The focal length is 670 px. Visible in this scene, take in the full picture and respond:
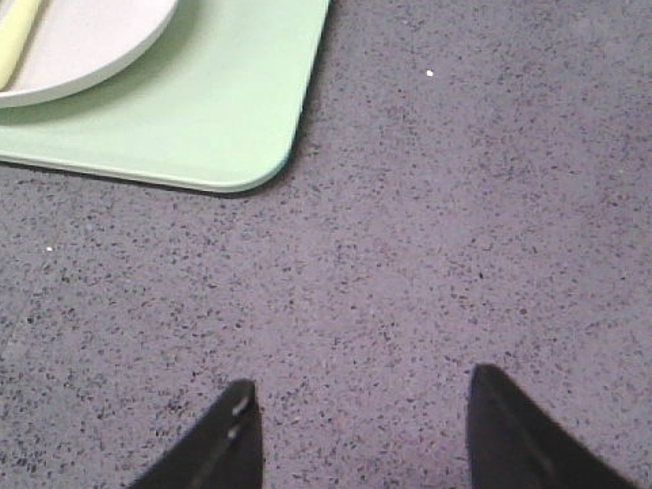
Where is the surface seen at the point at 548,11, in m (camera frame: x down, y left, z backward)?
(-0.155, -0.148, -0.438)

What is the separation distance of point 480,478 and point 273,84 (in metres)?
0.324

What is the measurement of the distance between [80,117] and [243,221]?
0.118m

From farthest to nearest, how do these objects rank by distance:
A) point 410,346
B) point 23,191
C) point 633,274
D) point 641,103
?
point 641,103 > point 23,191 > point 633,274 > point 410,346

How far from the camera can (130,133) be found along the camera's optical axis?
37.8 cm

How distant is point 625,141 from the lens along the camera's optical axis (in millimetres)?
378

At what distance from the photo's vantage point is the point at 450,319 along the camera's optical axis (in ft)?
1.043

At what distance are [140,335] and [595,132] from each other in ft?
0.896

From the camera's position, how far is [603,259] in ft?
1.101

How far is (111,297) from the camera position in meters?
0.325

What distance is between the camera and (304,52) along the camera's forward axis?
0.410 m

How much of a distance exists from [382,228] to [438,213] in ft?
0.103

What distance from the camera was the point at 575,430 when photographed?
11.38 inches

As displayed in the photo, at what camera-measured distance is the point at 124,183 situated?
1.186 feet

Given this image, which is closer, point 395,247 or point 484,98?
point 395,247

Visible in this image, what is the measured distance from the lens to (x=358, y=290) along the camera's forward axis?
12.85 inches

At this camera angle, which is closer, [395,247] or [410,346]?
[410,346]

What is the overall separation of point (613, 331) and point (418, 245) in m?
0.102

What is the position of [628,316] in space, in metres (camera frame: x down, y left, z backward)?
(0.035, -0.146, -0.318)

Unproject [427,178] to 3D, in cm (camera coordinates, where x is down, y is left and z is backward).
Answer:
(-3.7, -5.6, -36.4)

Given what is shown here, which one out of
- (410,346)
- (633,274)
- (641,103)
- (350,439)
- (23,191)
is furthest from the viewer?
(641,103)

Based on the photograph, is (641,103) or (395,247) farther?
(641,103)

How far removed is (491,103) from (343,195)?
0.369 feet
